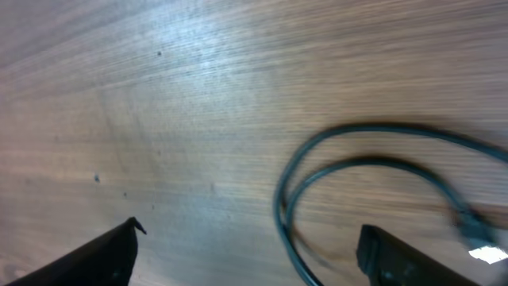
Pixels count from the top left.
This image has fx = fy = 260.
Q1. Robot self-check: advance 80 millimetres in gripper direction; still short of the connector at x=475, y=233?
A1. No

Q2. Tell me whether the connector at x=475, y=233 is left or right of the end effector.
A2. right

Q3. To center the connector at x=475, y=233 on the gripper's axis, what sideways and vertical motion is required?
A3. 137 millimetres right, then 44 millimetres down

